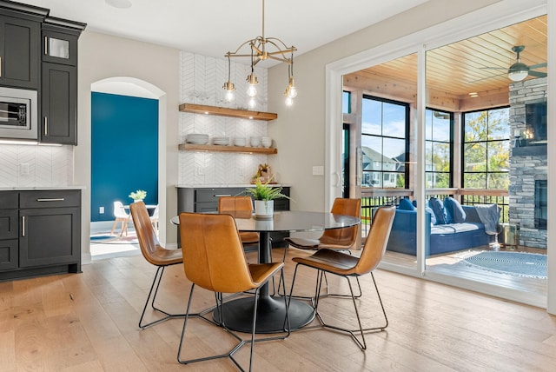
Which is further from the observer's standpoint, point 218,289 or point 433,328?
point 433,328

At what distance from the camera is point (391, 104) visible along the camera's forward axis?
14.0 ft

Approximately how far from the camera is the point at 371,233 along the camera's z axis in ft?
7.42

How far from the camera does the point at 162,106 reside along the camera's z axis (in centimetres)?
530

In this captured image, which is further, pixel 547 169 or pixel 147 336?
pixel 547 169

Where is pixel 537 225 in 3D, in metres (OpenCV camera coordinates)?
(2.07, 0.32, 3.08)

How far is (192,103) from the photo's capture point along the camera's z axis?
534cm

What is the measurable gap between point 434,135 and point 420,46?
3.01 ft

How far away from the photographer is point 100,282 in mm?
3668

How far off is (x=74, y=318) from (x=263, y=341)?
54.8 inches

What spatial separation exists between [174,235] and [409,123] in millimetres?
3303

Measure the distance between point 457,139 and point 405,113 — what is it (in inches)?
25.8

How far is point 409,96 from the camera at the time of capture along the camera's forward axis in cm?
407

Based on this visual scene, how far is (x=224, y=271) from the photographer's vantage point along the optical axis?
1.97m

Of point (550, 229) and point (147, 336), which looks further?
point (550, 229)

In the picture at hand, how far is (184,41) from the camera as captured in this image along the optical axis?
4941mm

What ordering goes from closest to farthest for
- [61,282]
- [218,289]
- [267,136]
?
[218,289] → [61,282] → [267,136]

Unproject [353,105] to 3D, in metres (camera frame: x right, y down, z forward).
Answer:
(0.93, -1.00, 4.77)

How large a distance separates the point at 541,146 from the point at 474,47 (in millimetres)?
1098

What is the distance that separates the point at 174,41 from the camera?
4.94m

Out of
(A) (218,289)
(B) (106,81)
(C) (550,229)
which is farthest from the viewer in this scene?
(B) (106,81)

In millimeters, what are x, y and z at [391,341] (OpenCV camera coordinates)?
(685, 937, 2324)

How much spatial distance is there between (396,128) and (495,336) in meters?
2.42
